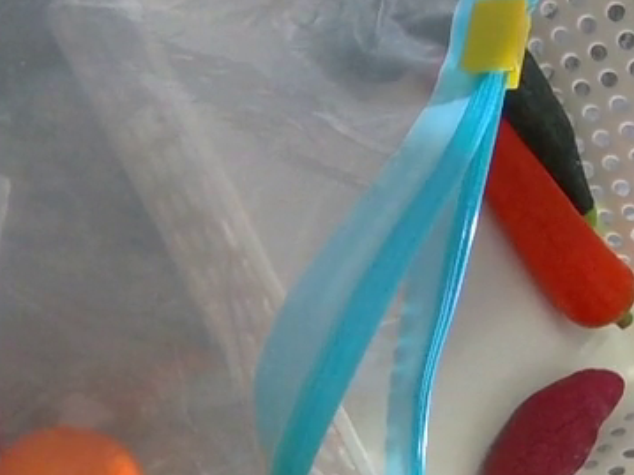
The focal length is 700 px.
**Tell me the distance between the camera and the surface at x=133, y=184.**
27.6 cm

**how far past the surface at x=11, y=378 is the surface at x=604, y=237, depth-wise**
17.1 cm

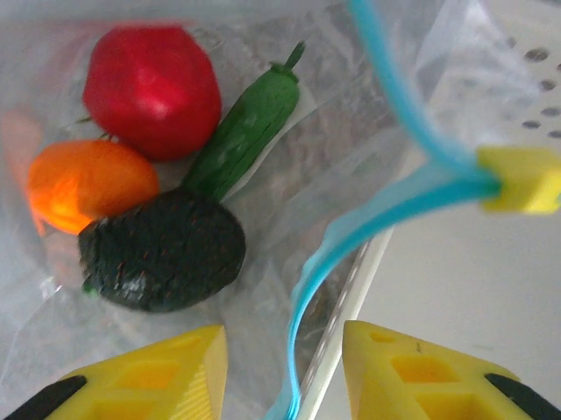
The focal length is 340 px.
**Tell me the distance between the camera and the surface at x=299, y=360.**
20.4 cm

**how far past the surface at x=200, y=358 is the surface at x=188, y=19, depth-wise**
16.8 cm

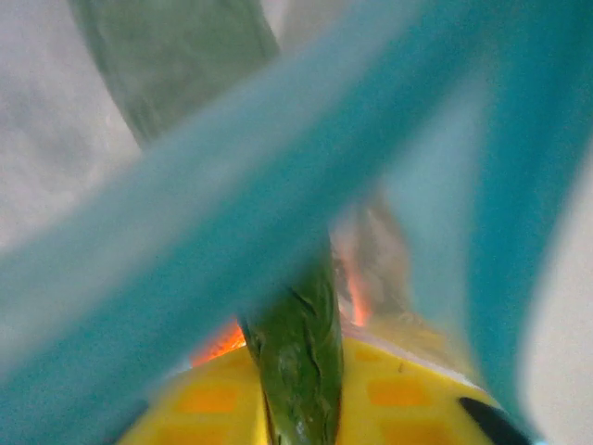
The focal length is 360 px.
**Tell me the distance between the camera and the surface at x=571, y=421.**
16.6 cm

